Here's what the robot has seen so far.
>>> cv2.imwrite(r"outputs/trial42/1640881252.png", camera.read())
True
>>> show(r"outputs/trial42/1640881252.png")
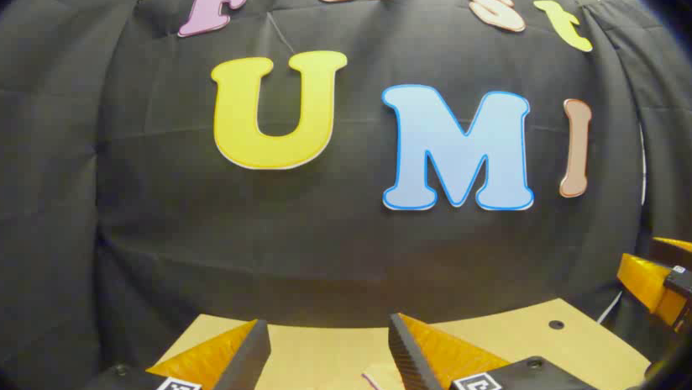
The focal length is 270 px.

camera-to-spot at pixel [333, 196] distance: 63.6 cm
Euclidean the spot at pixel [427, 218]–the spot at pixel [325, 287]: 31.9 cm
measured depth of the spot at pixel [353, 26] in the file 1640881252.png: 65.0 cm
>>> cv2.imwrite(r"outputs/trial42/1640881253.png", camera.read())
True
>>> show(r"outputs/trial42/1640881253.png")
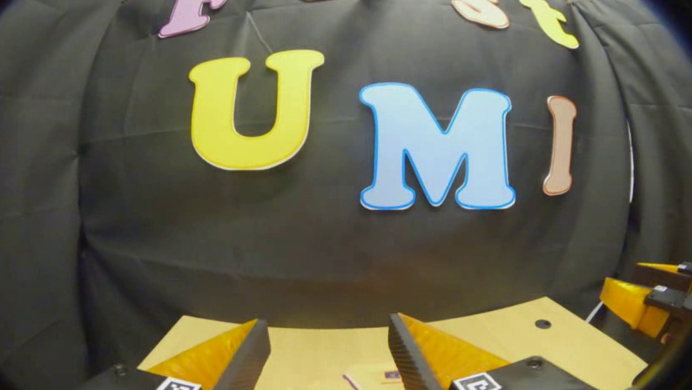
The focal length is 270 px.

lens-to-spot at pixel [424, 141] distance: 61.6 cm
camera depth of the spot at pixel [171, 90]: 60.6 cm
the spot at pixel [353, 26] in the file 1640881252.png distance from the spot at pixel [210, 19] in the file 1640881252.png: 49.3 cm
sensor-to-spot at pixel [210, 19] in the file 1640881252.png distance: 64.2 cm
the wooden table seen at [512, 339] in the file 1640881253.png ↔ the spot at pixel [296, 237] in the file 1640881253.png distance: 64.7 cm
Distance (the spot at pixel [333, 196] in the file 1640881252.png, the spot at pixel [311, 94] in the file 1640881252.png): 29.9 cm
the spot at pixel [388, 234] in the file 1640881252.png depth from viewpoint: 63.8 cm
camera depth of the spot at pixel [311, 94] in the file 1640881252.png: 63.6 cm
